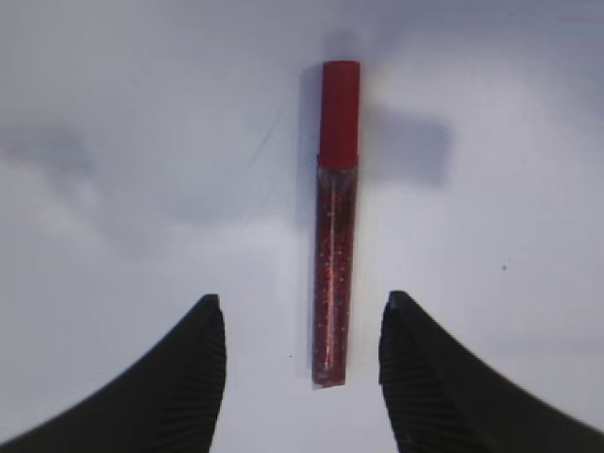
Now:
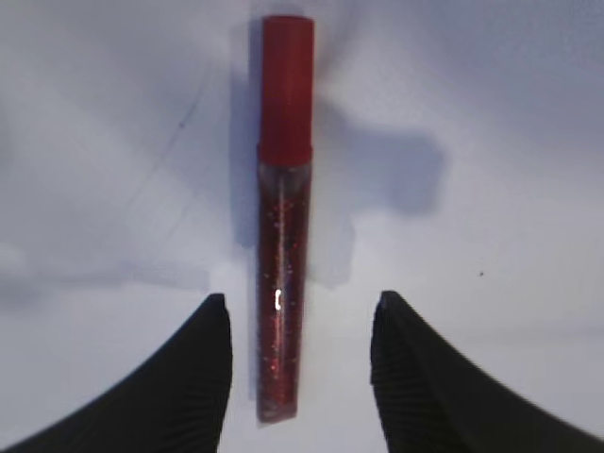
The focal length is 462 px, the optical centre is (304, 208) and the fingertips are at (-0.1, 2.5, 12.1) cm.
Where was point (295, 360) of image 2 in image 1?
[344, 330]
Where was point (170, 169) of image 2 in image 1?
[253, 172]
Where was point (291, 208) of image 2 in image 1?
[339, 201]
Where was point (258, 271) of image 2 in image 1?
[315, 251]
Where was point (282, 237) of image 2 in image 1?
[333, 223]
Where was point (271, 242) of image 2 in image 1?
[325, 228]
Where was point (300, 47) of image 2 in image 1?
[348, 82]
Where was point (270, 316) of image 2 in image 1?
[323, 289]
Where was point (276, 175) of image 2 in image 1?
[329, 175]
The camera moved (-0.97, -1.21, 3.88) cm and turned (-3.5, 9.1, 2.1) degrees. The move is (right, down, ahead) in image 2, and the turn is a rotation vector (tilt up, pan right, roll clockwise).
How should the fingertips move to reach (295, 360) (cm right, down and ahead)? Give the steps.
Same point in image 1: (344, 330)
Lens distortion: small
With the camera's turn undone = (344, 330) rotated by (3.5, -9.1, -2.1) degrees = (274, 300)
Shift in y = 300 - 360 = -60 px
Pixels from centre = 300 - 208 = 92 px
Depth = (focal length × move down - pixels from centre × move ahead) / shift = (462 × (-1.21) - 92 × 3.88) / (-60) = (-559.02 - 356.96) / (-60) = -915.98 / (-60) = 15.3 cm
Right of the camera = (x - centre x) × depth / focal length = (295 - 304) × 15.3 / 462 = -0.3 cm
Down from the camera = (y - centre y) × depth / focal length = (360 - 208) × 15.3 / 462 = 5.0 cm
From the fingertips = (right, down, depth) - fingertips = (-0.3, 5.0, 15.3) - (-0.1, 2.5, 12.1) = (-0.2, 2.5, 3.2) cm
Between the fingers? no
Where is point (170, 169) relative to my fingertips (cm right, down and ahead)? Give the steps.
Same point in image 1: (253, 172)
Lens distortion: small
With the camera's turn undone = (253, 172) rotated by (3.5, -9.1, -2.1) degrees = (174, 145)
Shift in y = 145 - 169 = -24 px
Pixels from centre = 145 - 208 = -63 px
Depth = (focal length × move down - pixels from centre × move ahead) / shift = (462 × (-1.21) - (-63) × 3.88) / (-24) = (-559.02 - (-244.44)) / (-24) = -314.58 / (-24) = 13.1 cm
Right of the camera = (x - centre x) × depth / focal length = (170 - 304) × 13.1 / 462 = -3.8 cm
Down from the camera = (y - centre y) × depth / focal length = (169 - 208) × 13.1 / 462 = -1.1 cm
From the fingertips = (right, down, depth) - fingertips = (-3.8, -1.1, 13.1) - (-0.1, 2.5, 12.1) = (-3.7, -3.6, 1.0) cm
Between the fingers? no
